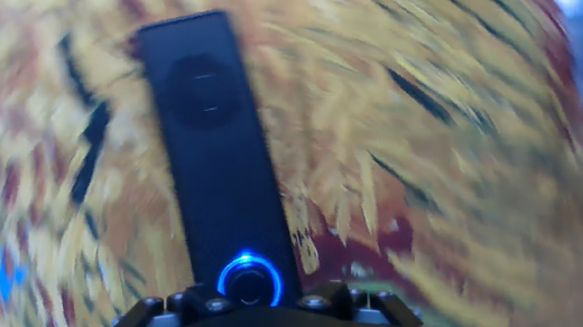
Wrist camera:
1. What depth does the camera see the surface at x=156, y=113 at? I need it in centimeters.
27.8cm or so.
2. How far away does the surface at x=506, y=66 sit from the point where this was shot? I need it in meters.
About 0.370m.
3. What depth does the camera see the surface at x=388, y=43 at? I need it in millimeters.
Roughly 355mm.
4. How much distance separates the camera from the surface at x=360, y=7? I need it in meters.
Somewhere near 0.352m.
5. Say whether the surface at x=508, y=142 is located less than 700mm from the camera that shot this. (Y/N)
Y
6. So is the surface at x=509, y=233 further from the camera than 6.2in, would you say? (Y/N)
Y
